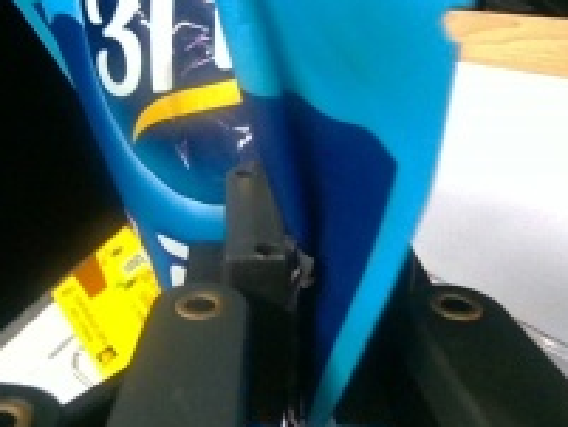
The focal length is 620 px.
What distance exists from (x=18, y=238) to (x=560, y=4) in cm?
118.1

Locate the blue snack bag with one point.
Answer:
[269, 57]

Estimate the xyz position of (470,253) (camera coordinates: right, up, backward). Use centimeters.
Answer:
(9.1, -1.9, -31.3)

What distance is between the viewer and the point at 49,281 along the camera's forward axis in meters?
1.208

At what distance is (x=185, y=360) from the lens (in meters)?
0.064

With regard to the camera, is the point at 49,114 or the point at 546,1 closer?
the point at 49,114

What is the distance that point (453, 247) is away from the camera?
31.9 centimetres

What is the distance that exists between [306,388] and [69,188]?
1.132 meters

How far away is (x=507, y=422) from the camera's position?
0.188 feet

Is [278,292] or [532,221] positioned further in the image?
[532,221]

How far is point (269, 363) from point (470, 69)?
369 millimetres

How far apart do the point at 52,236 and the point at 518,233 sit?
40.35 inches

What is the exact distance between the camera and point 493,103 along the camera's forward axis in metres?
0.379

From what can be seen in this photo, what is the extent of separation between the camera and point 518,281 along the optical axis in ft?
0.952

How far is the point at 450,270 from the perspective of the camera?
0.310 meters

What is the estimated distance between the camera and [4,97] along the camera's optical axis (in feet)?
3.255

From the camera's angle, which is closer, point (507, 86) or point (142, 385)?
point (142, 385)

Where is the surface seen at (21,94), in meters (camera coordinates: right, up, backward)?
(-0.450, 0.203, -1.008)
